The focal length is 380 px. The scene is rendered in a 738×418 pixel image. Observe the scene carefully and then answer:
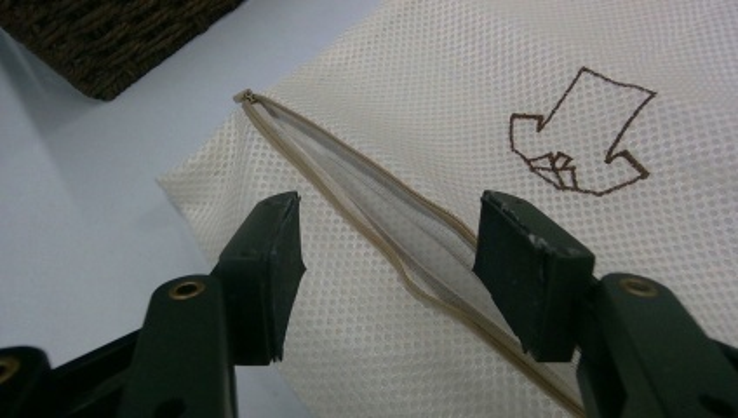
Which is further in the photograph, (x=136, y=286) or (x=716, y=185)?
(x=136, y=286)

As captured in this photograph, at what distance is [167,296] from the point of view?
66 millimetres

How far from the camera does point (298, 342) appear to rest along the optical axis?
0.151 metres

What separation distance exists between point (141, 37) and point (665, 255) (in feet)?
0.988

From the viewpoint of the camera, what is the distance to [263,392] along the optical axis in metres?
0.152

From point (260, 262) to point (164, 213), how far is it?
0.158 meters

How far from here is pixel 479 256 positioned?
0.102 metres

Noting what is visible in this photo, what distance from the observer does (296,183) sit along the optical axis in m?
0.172

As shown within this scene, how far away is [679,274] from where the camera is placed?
0.466ft

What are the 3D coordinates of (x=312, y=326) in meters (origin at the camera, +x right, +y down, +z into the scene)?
(-0.022, 0.047, 0.152)

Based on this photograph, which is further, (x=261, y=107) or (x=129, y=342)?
(x=261, y=107)

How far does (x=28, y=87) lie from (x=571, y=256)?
0.356 metres

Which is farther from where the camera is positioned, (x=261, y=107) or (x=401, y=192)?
(x=261, y=107)

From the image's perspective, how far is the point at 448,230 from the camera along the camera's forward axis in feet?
0.442

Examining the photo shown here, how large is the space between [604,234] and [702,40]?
4.81 inches

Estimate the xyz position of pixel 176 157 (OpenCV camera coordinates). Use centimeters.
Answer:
(-11.0, -2.9, 21.6)

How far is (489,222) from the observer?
0.094 metres

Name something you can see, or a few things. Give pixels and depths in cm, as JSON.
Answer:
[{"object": "bag", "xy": [418, 79], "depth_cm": 20.7}, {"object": "brown outline drawing", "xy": [580, 131], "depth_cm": 17.4}]
